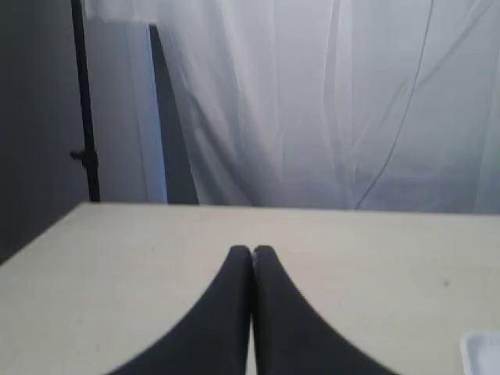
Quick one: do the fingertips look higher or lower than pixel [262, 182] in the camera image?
The fingertips are lower in the camera image.
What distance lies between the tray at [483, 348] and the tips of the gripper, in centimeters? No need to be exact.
I estimate 38 cm.
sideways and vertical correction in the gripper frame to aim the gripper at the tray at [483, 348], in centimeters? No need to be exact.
Go 23 cm right and 23 cm down.
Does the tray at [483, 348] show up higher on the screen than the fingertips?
No.
